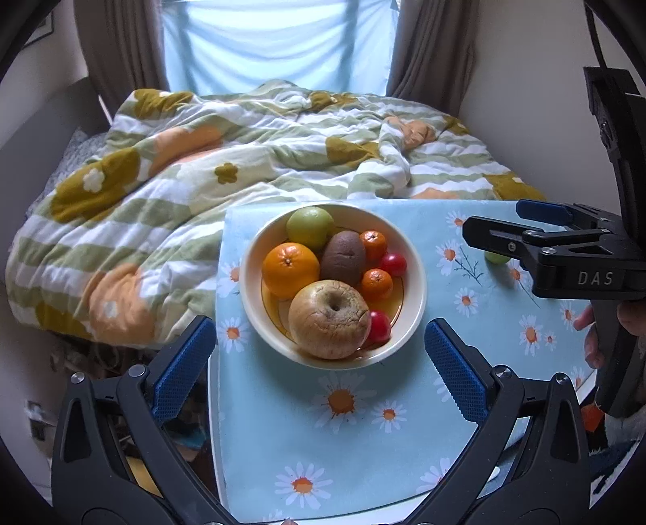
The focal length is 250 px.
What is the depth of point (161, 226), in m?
0.538
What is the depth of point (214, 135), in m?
0.695
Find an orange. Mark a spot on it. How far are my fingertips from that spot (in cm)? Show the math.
Where the fingertips would meet: pixel (320, 311), depth ≈ 13.1 cm
Orange: pixel (290, 267), depth ≈ 23.4 cm
Ahead = object depth - fingertip depth = 23.4 - 13.1 = 10.3 cm
Right of the fingertips ≈ -2.9 cm
Down from the fingertips ≈ -1.6 cm
Straight-line distance = sqrt(ahead^2 + right^2 + down^2) = sqrt(10.3^2 + (-2.9)^2 + (-1.6)^2) = 10.8 cm
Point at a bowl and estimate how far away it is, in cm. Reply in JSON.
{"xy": [348, 217], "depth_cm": 31.6}
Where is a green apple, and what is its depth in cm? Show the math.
Pixel: (310, 225)
Edge pixels: (289, 218), (331, 235)
Size in pixels = sqrt((331 - 289)^2 + (235 - 218)^2) = 45 px
True size ≈ 5.0 cm
Distance from the camera = focal length * true size / size in pixels = 250 * 5.0 / 45 = 27.8 cm
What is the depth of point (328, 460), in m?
0.170
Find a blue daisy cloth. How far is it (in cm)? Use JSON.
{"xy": [313, 444], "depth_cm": 18.1}
